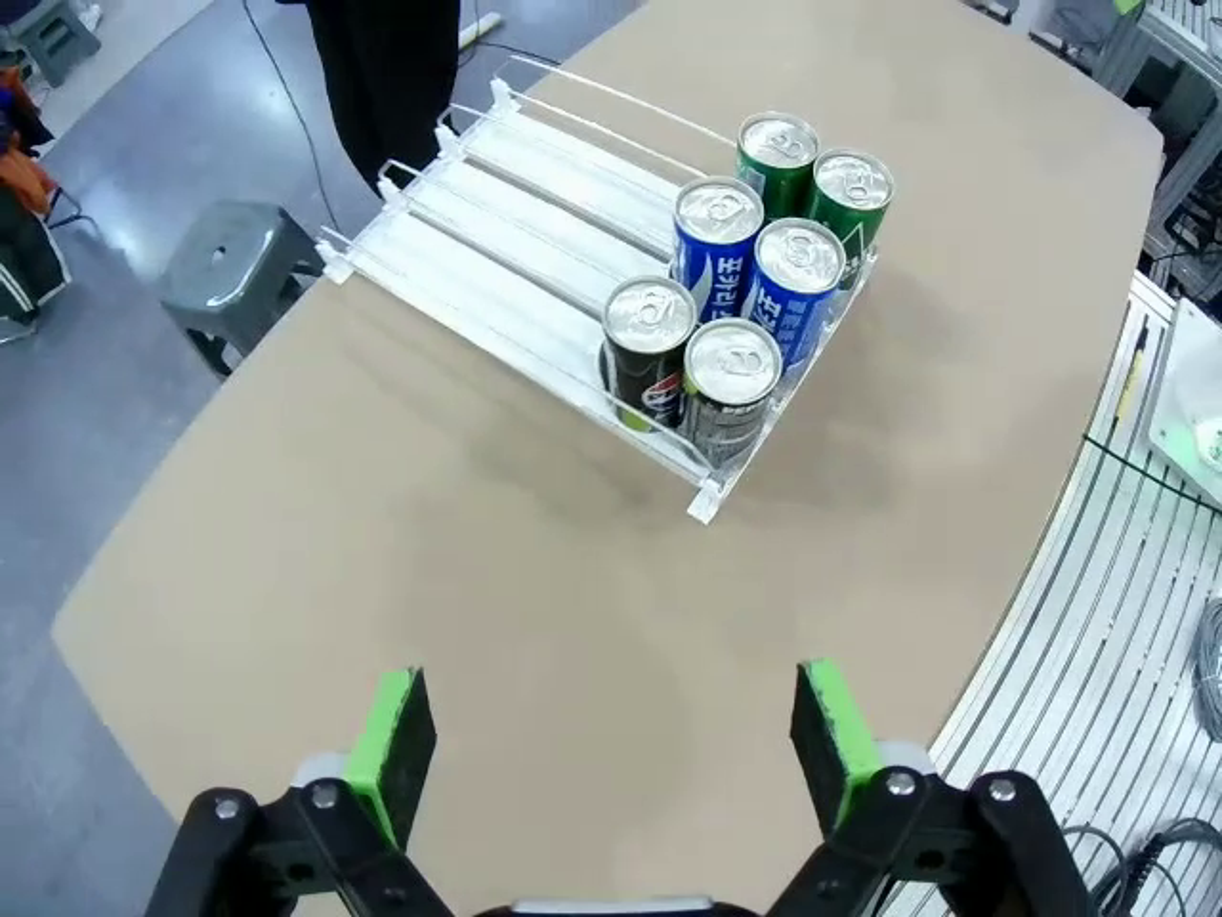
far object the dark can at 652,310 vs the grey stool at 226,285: The grey stool
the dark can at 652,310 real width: 4.2 centimeters
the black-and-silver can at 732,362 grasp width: 4.6 centimeters
